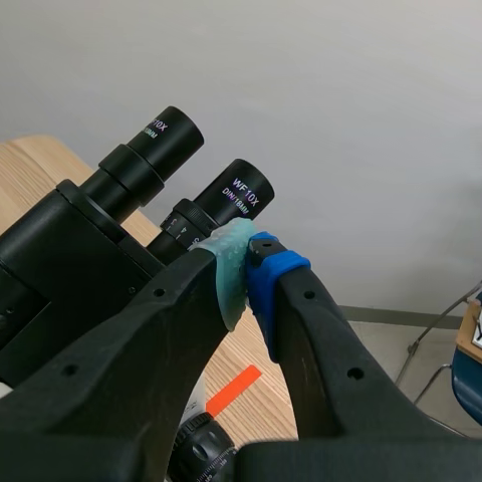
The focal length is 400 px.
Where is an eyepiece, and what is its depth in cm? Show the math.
Position in the image: (131, 176)
Edges: (126, 145), (163, 182)
Apparent span = sqrt((163 - 126)**2 + (182 - 145)**2) = 52 px
Real span ~ 2.6 cm
Distance = focal length * real span / apparent span = 400 * 2.6 / 52 = 20.0 cm
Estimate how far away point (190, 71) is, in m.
0.913
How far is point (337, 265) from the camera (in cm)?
137.6
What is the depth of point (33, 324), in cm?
15.1
